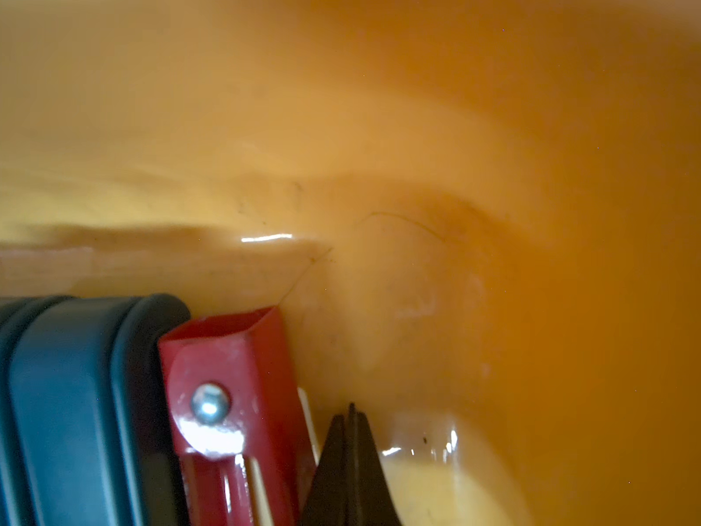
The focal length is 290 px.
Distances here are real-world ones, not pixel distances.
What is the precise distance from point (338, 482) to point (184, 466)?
42 mm

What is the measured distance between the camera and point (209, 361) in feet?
0.24

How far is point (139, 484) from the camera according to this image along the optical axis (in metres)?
0.07

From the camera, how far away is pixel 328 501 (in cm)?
6.2

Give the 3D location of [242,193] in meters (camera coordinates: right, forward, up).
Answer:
(-0.032, 0.088, 0.019)

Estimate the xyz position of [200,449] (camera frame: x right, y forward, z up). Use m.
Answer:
(-0.037, 0.074, -0.043)

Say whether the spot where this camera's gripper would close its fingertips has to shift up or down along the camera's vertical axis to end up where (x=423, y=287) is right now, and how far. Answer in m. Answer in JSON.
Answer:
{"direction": "up", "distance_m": 0.043}

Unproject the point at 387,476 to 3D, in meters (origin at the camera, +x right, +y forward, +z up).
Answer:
(0.010, 0.077, -0.052)

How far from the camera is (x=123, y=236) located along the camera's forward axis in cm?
9.1

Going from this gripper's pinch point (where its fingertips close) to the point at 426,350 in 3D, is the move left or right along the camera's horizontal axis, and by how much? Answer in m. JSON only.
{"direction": "right", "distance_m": 0.021}

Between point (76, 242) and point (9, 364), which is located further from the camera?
point (76, 242)

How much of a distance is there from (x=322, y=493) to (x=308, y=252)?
0.06m

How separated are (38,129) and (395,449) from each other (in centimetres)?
13.2

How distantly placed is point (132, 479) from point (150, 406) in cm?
1.5

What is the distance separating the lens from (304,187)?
87 mm

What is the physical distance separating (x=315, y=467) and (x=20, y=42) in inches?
5.67

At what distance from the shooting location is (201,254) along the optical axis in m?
0.09

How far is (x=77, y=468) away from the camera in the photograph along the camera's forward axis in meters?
0.07

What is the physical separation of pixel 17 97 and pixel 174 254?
0.06 meters

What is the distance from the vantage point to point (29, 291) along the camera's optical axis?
9.5 centimetres

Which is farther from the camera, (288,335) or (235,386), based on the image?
(288,335)

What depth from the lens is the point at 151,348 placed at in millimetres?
77

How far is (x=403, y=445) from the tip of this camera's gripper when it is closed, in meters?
0.02

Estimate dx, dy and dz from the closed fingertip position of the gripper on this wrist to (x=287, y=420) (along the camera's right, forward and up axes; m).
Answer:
(-0.020, -0.013, 0.010)
